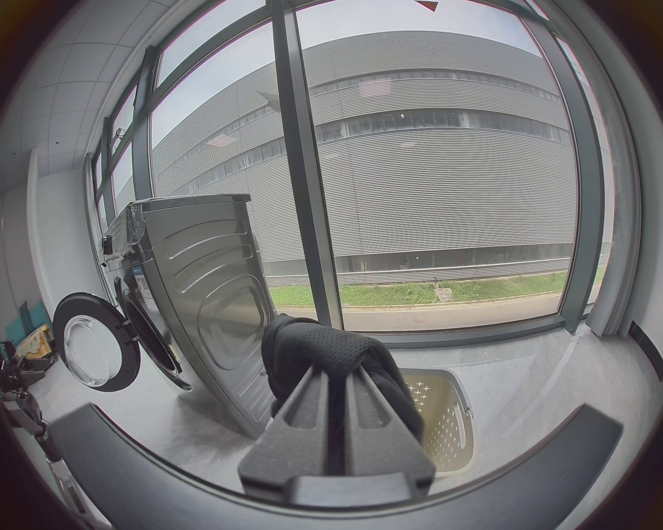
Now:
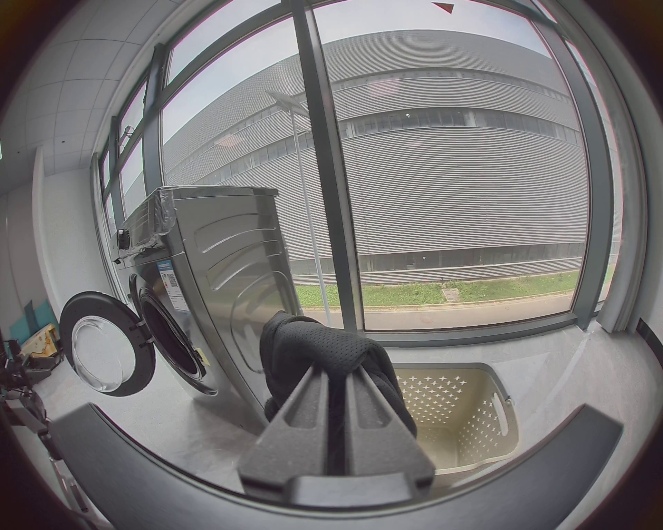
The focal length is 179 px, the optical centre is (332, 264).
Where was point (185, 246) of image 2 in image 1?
[154, 253]
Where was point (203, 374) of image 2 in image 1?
[179, 370]
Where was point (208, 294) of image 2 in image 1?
[176, 296]
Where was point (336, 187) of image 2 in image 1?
[307, 190]
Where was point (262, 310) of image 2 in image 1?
[232, 310]
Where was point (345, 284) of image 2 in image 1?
[319, 285]
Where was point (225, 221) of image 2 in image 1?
[192, 227]
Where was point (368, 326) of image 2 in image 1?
[351, 327]
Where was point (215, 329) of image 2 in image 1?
[182, 327]
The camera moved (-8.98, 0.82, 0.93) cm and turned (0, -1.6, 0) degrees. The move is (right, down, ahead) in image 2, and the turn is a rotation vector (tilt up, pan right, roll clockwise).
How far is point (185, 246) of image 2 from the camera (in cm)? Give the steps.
Same point in image 1: (154, 253)
Lens distortion: too large to triangulate
Estimated depth ≈ 27.6 cm
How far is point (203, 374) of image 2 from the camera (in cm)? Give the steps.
Same point in image 1: (179, 370)
Lens distortion: too large to triangulate
Estimated depth ≈ 40.2 cm
